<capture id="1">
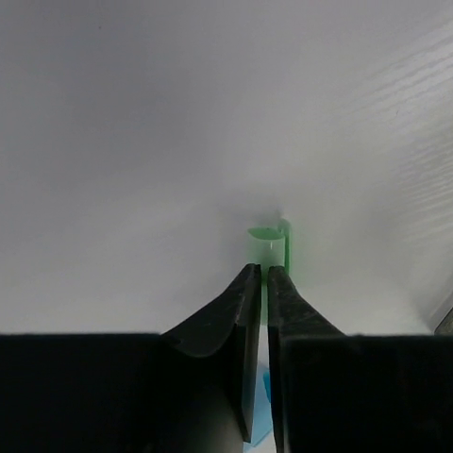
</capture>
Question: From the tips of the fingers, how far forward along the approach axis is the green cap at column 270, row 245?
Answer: 0.5 centimetres

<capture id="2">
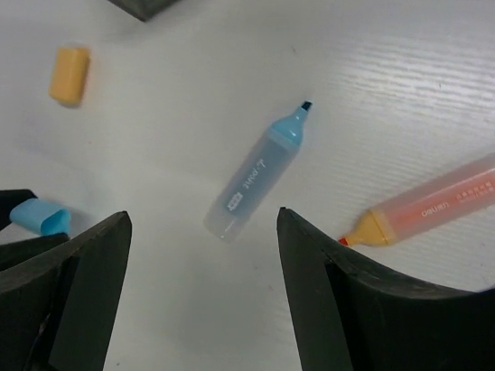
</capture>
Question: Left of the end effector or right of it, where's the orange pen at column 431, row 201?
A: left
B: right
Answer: B: right

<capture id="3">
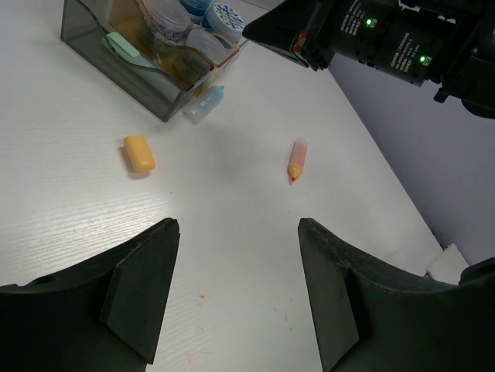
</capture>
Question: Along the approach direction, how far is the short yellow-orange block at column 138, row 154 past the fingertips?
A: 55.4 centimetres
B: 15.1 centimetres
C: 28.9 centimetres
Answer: B: 15.1 centimetres

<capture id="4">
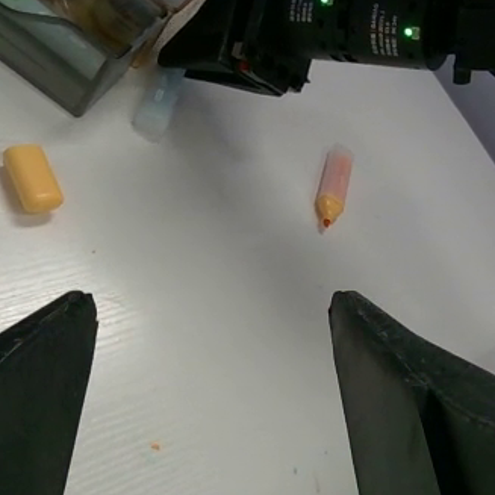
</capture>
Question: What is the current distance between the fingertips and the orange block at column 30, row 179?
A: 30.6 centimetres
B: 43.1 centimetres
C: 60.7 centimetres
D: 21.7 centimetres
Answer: D: 21.7 centimetres

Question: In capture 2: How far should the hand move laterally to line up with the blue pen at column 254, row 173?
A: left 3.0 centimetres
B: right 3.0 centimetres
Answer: B: right 3.0 centimetres

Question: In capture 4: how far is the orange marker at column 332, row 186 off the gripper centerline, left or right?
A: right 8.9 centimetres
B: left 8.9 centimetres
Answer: A: right 8.9 centimetres

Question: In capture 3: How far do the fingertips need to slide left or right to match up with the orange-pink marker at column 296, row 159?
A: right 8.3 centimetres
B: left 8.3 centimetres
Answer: A: right 8.3 centimetres

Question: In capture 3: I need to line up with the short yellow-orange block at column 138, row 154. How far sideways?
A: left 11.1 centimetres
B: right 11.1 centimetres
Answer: A: left 11.1 centimetres

